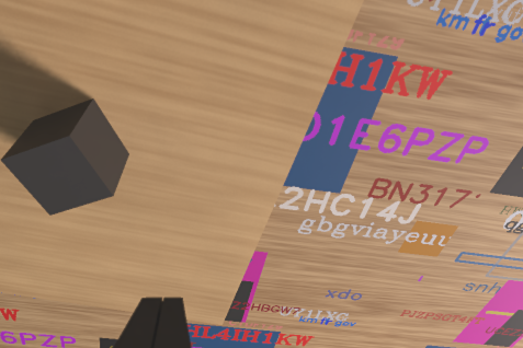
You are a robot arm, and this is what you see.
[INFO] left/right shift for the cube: left: 4.2 cm
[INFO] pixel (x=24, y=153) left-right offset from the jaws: left: 5.8 cm
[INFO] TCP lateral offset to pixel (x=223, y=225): right: 1.3 cm
